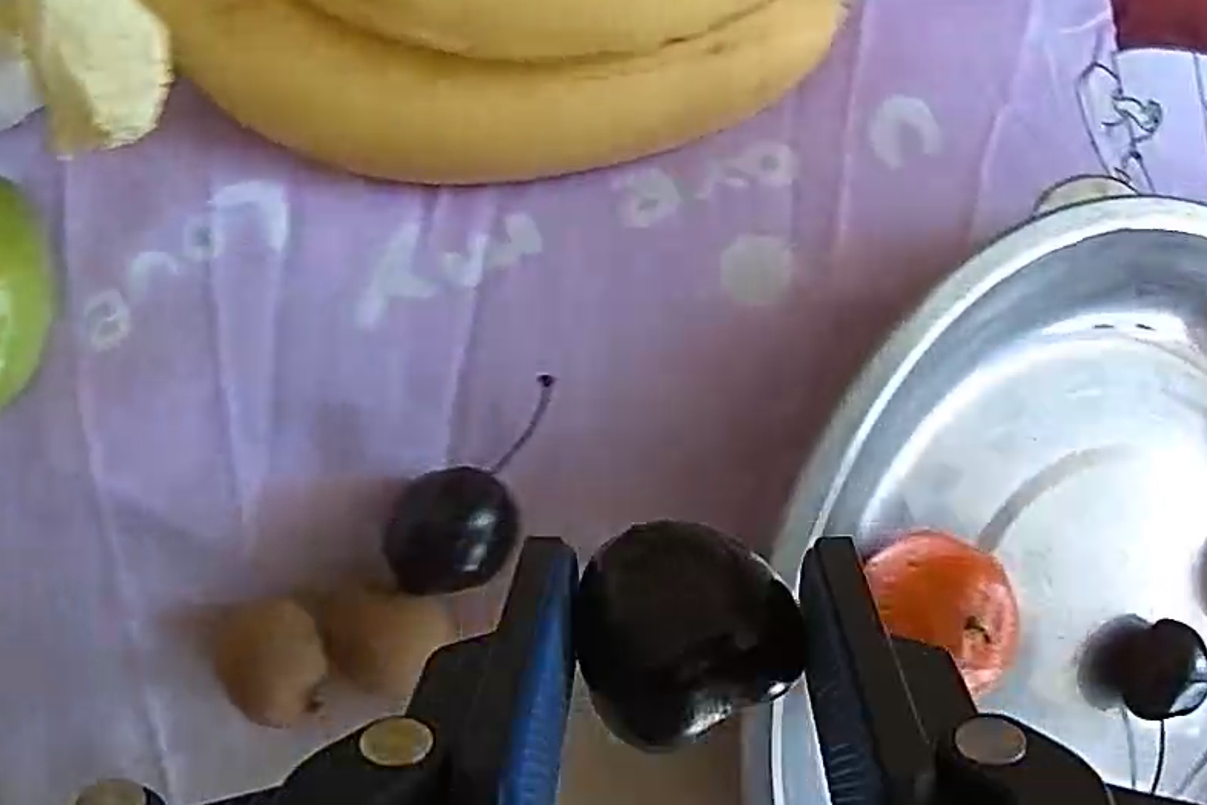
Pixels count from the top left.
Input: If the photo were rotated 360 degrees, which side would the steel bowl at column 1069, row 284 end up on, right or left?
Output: Right
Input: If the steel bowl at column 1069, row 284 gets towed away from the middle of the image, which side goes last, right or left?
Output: Left
